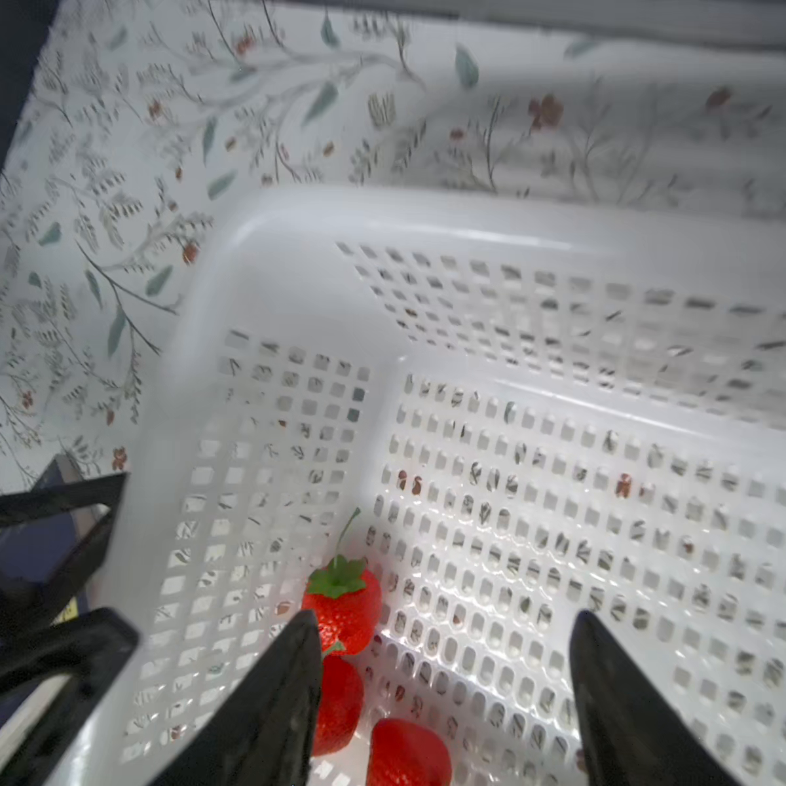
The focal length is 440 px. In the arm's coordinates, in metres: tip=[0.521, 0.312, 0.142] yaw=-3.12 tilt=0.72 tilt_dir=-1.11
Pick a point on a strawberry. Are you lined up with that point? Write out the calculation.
Strawberry: pixel (409, 760)
Where the gripper would land if lowered straight down: (541, 548)
Gap right in the image ≈ -0.058 m
Gap up in the image ≈ -0.085 m
Image right, in the arm's axes = (cos(yaw), sin(yaw)) = (cos(-3.12), sin(-3.12)) = (-1.000, -0.022)
Image up, in the arm's axes = (-sin(yaw), cos(yaw)) = (0.022, -1.000)
Move = gap right × image right + gap up × image up = -0.058 × (-1.000, -0.022) + (-0.085) × (0.022, -1.000) = (0.056, 0.086) m
Goal = tip + move = (0.521, 0.312) + (0.056, 0.086) = (0.577, 0.398) m
Distance to move = √(0.056² + 0.086²) = 0.103 m
Lined up (within 0.02 m)? 0.103 ≥ 0.02, so no
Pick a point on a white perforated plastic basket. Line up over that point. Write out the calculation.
White perforated plastic basket: pixel (750, 437)
Where the gripper would land if lowered straight down: (541, 548)
Gap right in the image ≈ 0.087 m
Gap up in the image ≈ 0.047 m
Image right, in the arm's axes = (cos(yaw), sin(yaw)) = (cos(-3.12), sin(-3.12)) = (-1.000, -0.022)
Image up, in the arm's axes = (-sin(yaw), cos(yaw)) = (0.022, -1.000)
Move = gap right × image right + gap up × image up = 0.087 × (-1.000, -0.022) + 0.047 × (0.022, -1.000) = (-0.086, -0.049) m
Goal = tip + move = (0.521, 0.312) + (-0.086, -0.049) = (0.435, 0.263) m
Distance to move = √((-0.086)² + (-0.049)²) = 0.099 m
Lined up before the move (within 0.02 m)? 0.099 ≥ 0.02, so no
